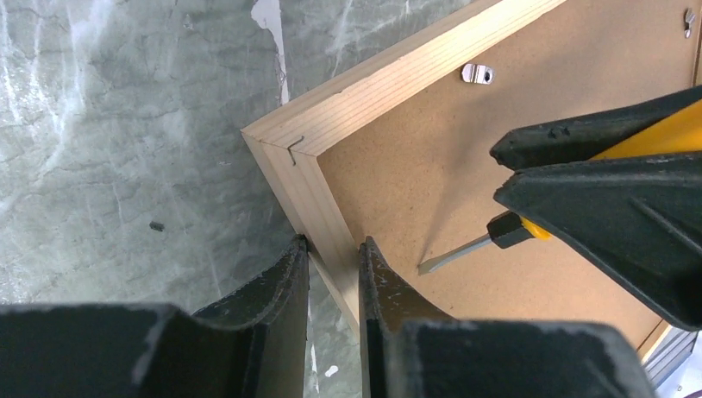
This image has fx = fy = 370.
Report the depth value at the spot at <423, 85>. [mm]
140 mm.
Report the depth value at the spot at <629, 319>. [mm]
366 mm.
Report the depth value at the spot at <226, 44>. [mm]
118 mm.
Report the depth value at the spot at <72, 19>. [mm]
97 mm.
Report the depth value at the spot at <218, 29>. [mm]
116 mm.
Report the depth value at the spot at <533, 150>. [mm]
126 mm.
